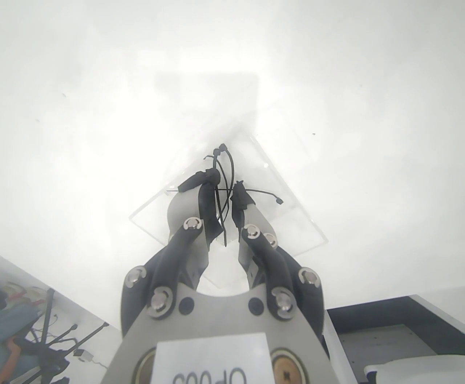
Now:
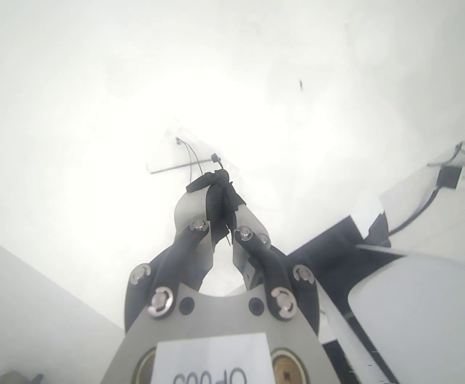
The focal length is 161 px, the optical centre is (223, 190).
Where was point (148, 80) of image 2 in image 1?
[173, 14]
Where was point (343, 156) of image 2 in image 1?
out of view
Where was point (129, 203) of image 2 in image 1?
[123, 219]
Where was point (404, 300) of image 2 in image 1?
out of view
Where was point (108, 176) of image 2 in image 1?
[92, 179]
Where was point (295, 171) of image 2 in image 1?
[385, 230]
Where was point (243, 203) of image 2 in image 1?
moved
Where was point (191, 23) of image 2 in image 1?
out of view
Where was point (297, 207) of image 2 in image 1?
[359, 271]
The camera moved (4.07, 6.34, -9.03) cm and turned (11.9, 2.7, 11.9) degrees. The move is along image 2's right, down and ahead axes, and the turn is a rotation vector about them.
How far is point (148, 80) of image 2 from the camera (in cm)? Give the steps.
Same point in image 1: (173, 14)
Lens distortion: small
With the camera's turn undone = (173, 14) rotated by (-11.9, -2.7, -11.9) degrees = (147, 84)
Parallax in y = 84 − 80 = 4 px, too small to triangulate
Depth ≈ 19.5 cm
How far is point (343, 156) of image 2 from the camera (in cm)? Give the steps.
Same point in image 1: out of view, so can't triangulate
Depth ≈ 23.2 cm
